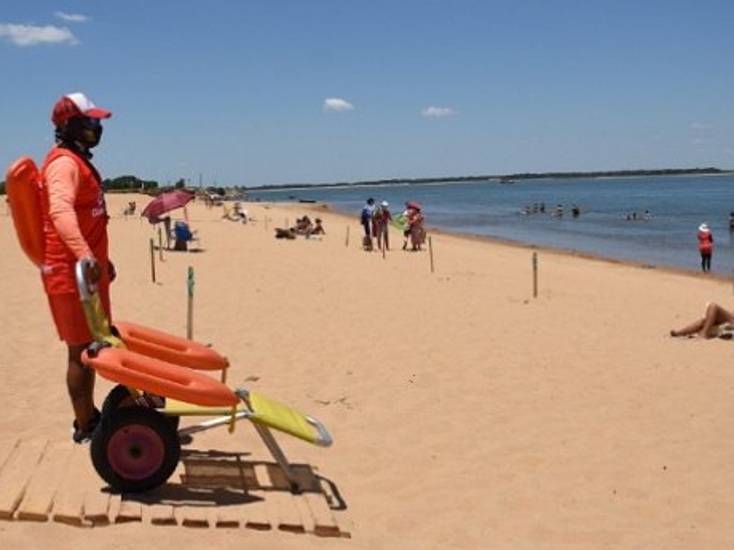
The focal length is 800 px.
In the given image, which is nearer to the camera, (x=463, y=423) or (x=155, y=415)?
(x=155, y=415)

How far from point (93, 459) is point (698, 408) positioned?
527 centimetres

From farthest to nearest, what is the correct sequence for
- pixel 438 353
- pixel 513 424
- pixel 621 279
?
1. pixel 621 279
2. pixel 438 353
3. pixel 513 424

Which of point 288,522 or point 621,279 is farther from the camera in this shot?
point 621,279

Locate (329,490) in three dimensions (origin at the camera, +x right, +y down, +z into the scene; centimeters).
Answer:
(-23, 132, 492)

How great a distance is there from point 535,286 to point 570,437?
25.3 ft

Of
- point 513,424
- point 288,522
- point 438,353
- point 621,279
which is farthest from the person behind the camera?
point 621,279

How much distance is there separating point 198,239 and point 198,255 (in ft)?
17.4

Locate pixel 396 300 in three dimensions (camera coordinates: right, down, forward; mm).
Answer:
(476, 410, 12831)

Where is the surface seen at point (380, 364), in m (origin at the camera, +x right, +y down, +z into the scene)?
(0.14, 0.94, 8.40)

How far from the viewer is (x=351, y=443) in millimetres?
5933

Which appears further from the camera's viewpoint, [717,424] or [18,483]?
[717,424]

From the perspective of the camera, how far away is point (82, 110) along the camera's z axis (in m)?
4.56

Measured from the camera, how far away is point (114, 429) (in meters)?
4.20

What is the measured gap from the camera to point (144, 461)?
4.24 meters

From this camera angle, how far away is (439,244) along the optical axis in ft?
103

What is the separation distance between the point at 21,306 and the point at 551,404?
7.43 meters

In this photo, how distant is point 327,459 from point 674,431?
2.91 m

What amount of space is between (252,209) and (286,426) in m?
58.9

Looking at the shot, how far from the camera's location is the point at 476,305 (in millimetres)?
12581

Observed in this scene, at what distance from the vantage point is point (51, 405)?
6472 mm

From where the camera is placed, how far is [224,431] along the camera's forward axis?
5.98 metres

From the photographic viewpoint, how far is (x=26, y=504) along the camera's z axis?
398 centimetres
